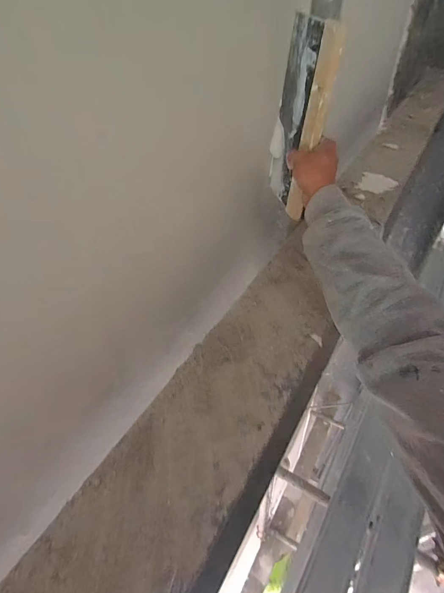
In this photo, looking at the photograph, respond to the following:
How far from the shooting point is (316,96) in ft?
1.340

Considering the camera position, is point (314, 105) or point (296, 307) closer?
point (314, 105)

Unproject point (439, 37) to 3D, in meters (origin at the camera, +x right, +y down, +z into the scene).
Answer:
(0.933, -1.108, 1.385)

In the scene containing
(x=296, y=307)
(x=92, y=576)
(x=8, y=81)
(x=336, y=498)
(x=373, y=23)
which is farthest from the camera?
(x=373, y=23)

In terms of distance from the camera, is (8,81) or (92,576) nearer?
(92,576)

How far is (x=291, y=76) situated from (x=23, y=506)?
713 millimetres

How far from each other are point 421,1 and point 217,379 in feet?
5.799

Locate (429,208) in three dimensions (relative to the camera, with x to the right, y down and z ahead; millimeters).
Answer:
(1132, -479, 1764)

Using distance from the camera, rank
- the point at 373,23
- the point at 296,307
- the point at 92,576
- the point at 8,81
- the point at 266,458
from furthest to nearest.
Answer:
the point at 373,23 → the point at 266,458 → the point at 296,307 → the point at 8,81 → the point at 92,576

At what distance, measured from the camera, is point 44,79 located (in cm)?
39.3

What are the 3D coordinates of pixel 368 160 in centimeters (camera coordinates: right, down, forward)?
(38.9, -36.1, 85.9)

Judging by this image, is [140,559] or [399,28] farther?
[399,28]

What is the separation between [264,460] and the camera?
567mm

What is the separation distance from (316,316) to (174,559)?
339 mm

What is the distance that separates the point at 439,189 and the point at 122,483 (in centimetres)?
196.0

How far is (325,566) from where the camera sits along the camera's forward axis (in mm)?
1184

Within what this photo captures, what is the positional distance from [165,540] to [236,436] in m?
0.117

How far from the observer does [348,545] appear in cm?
119.2

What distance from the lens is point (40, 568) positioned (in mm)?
292

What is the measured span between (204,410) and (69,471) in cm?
26.1

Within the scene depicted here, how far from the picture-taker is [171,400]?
40.4 centimetres

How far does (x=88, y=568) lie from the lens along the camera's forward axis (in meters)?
0.290

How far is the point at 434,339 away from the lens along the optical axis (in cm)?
27.8
